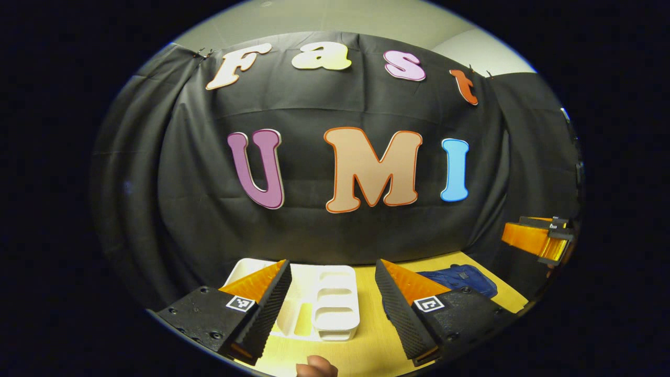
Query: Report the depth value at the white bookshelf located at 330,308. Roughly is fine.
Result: about 30 cm
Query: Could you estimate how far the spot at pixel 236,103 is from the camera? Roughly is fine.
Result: about 48 cm
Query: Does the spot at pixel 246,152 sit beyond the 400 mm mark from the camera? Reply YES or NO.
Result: YES
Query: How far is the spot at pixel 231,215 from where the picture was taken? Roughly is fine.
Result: about 59 cm
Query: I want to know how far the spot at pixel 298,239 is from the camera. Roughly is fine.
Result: about 61 cm
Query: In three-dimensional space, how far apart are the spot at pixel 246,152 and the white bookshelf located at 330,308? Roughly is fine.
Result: about 59 cm
